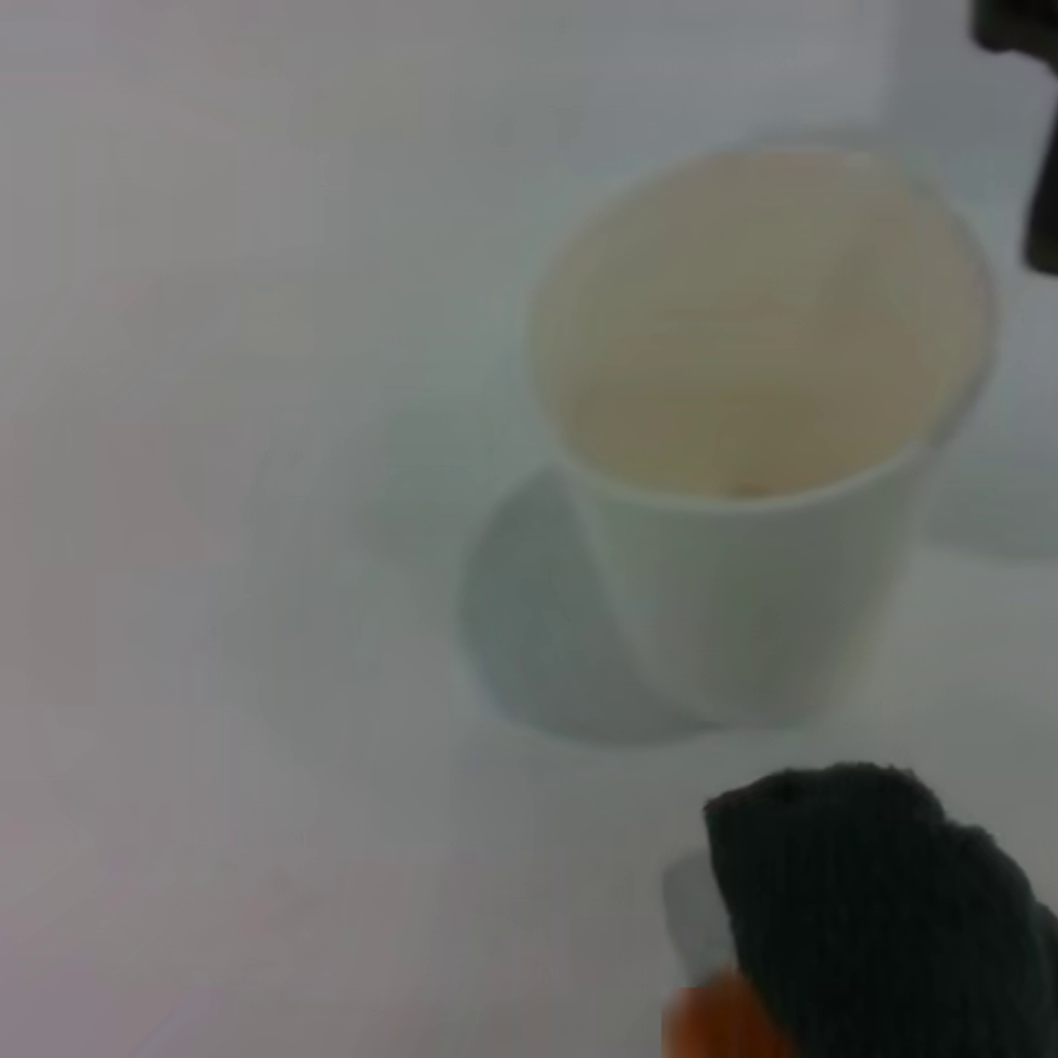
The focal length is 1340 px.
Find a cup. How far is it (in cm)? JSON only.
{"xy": [761, 340], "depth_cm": 23.6}
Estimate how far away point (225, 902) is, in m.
0.238
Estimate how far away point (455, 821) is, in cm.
24.4
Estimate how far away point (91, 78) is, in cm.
38.3
